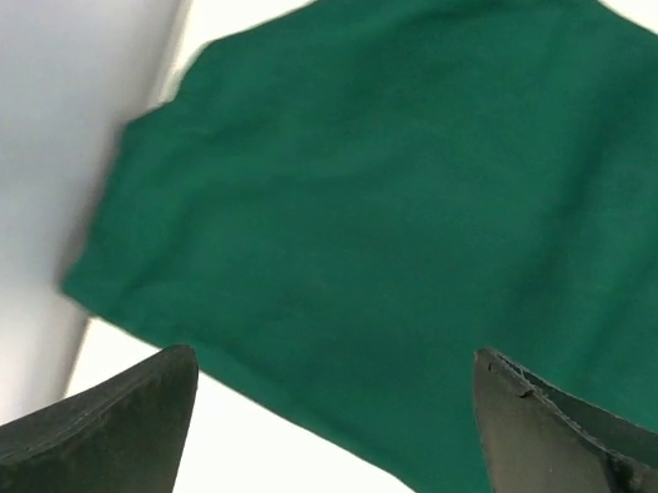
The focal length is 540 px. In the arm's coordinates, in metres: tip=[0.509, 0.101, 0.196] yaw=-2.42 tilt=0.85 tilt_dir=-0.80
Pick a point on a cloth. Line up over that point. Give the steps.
Cloth: pixel (443, 172)
Going straight down, the gripper lands at: (361, 313)
Offset right in the picture ≈ 0.048 m
Offset up in the picture ≈ 0.085 m
Picture right, in the arm's axes = (cos(yaw), sin(yaw)) = (cos(-2.42), sin(-2.42)) = (-0.751, -0.661)
Picture up, in the arm's axes = (-sin(yaw), cos(yaw)) = (0.661, -0.751)
Move = offset right × picture right + offset up × picture up = 0.048 × (-0.751, -0.661) + 0.085 × (0.661, -0.751) = (0.020, -0.096) m
Goal = tip + move = (0.509, 0.101) + (0.020, -0.096) = (0.529, 0.005) m
Length of the move = √(0.020² + (-0.096)²) = 0.098 m
Lined up before the move (within 0.02 m)? 0.098 ≥ 0.02, so no
